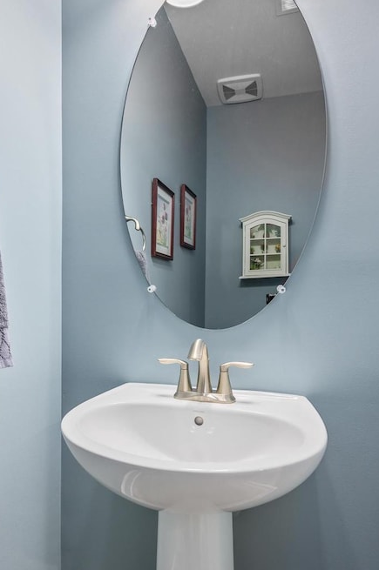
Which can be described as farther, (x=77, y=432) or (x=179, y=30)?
(x=179, y=30)

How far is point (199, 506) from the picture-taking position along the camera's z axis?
2.43 ft

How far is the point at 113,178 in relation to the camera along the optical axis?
1.33 meters

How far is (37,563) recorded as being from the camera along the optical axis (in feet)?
3.89

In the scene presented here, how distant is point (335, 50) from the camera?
116cm

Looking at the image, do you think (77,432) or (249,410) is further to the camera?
(249,410)

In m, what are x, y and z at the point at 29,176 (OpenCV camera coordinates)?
(-0.44, -0.30, 1.20)

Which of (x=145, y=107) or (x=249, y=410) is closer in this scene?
(x=249, y=410)

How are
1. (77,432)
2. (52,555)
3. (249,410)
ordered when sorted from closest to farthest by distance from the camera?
(77,432)
(249,410)
(52,555)

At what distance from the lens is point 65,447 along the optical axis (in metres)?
1.33

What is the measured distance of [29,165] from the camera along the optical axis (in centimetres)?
120

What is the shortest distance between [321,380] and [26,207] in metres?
0.90

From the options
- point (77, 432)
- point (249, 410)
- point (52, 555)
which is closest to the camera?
point (77, 432)

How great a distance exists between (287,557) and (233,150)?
1090mm

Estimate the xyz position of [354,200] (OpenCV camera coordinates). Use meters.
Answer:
(0.41, -0.21, 1.14)

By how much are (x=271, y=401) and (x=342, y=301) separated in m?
0.31

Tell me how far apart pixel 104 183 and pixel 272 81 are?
54 centimetres

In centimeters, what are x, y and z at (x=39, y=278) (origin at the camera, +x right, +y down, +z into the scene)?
(-43, -2, 124)

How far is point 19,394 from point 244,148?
89cm

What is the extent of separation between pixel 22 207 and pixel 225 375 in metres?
0.69

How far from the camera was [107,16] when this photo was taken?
1.35 meters

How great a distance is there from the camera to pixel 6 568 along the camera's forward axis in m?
1.05

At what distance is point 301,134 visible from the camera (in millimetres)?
1176
